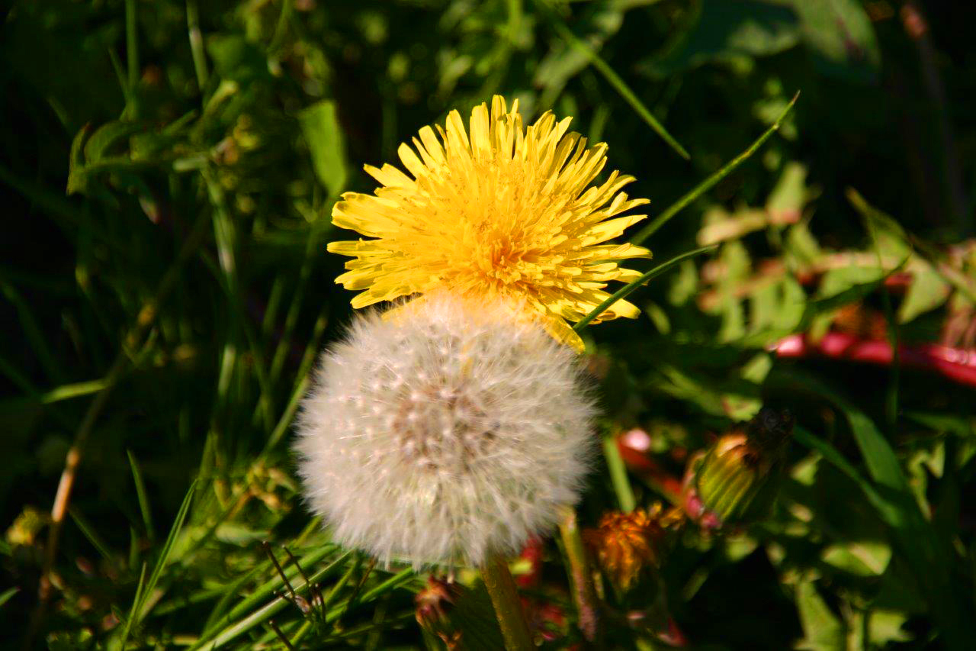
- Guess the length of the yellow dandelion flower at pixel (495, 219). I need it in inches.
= 1.8
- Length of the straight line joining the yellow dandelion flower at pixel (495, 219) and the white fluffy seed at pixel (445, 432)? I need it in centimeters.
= 3.6
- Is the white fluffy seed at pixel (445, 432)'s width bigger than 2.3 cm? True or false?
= true
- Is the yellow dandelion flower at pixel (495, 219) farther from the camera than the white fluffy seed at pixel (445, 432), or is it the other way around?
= yellow dandelion flower
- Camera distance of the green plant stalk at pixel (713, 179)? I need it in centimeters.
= 15.7
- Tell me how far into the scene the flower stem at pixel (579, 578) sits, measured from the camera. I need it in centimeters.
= 15.6
